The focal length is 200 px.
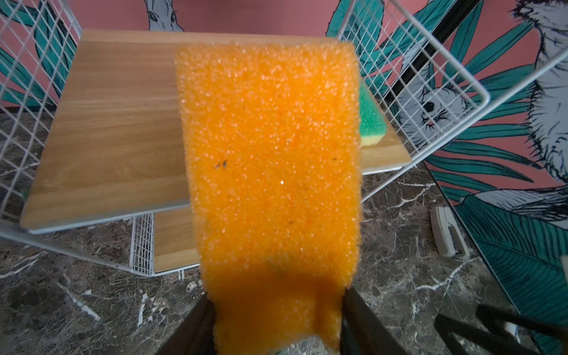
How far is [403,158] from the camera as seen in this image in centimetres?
18.8

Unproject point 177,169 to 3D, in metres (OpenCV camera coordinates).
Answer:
(-0.074, -0.002, 0.146)

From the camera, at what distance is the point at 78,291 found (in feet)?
0.960

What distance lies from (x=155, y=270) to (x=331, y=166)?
357 millimetres

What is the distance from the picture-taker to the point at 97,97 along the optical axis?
6.35 inches

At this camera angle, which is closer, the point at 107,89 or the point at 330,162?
the point at 330,162

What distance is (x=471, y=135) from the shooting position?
0.511 m

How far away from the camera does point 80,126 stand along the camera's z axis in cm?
14.7

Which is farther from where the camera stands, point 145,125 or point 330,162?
point 145,125

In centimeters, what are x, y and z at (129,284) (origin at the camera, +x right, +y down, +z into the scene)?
(-23.2, 16.4, 30.9)

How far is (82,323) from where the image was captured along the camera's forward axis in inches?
10.95

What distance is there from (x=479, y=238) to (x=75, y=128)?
31.26 inches

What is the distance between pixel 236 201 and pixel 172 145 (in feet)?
0.374

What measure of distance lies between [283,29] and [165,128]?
0.405m

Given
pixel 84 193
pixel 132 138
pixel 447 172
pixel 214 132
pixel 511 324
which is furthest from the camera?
pixel 447 172

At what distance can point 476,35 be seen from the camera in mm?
483

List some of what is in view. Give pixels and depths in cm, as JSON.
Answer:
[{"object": "orange sponge", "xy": [269, 159], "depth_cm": 6.8}]

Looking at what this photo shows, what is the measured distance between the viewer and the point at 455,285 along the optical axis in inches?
16.32
